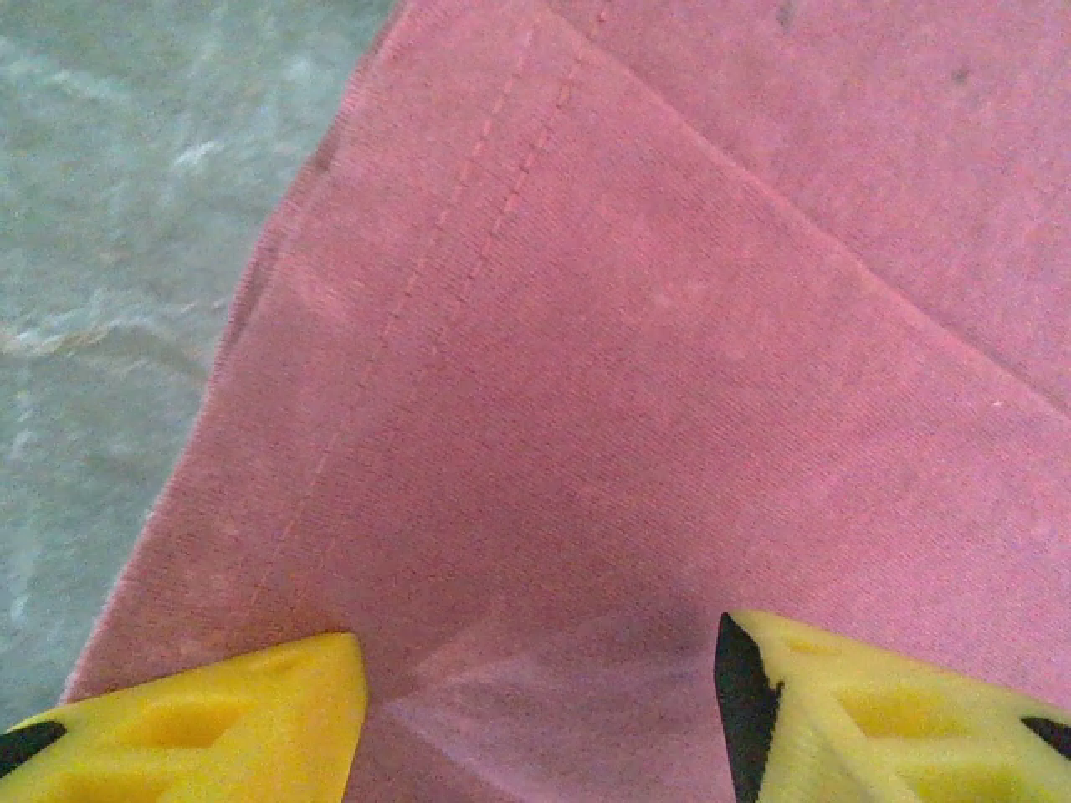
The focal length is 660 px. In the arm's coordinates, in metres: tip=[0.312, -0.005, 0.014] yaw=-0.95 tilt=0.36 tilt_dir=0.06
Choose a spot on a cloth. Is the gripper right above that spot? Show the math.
Cloth: pixel (653, 317)
Spot straight below the gripper: (528, 627)
Gap right in the image ≈ 0.018 m
Gap up in the image ≈ 0.046 m
Image right, in the arm's axes = (cos(yaw), sin(yaw)) = (cos(-0.95), sin(-0.95)) = (0.582, -0.813)
Image up, in the arm's axes = (-sin(yaw), cos(yaw)) = (0.813, 0.582)
Move = gap right * image right + gap up * image up = 0.018 * (0.582, -0.813) + 0.046 * (0.813, 0.582) = (0.048, 0.012) m
New position = tip + move = (0.312, -0.005) + (0.048, 0.012) = (0.360, 0.007) m
Distance to move = sqrt(0.048^2 + 0.012^2) = 0.049 m
Lined up (within 0.02 m)? 0.049 >= 0.02, so no
